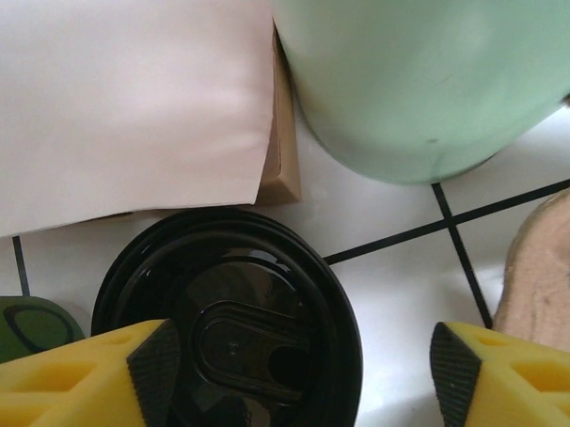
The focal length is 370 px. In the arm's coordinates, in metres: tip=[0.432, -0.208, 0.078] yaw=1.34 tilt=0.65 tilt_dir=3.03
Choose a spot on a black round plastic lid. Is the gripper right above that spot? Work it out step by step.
Black round plastic lid: at (258, 307)
Spot straight below the gripper: (310, 325)
Gap right in the image ≈ -0.019 m
Gap up in the image ≈ 0.004 m
Image right, in the arm's axes = (cos(yaw), sin(yaw)) = (cos(1.34), sin(1.34)) = (0.229, 0.973)
Image up, in the arm's axes = (-sin(yaw), cos(yaw)) = (-0.973, 0.229)
Move = gap right × image right + gap up × image up = -0.019 × (0.229, 0.973) + 0.004 × (-0.973, 0.229) = (-0.008, -0.018) m
Goal = tip + move = (0.432, -0.208) + (-0.008, -0.018) = (0.424, -0.226) m
Length of the move = √((-0.008)² + (-0.018)²) = 0.01970 m
Lined up (within 0.02 m)? 0.01970 < 0.02, so yes
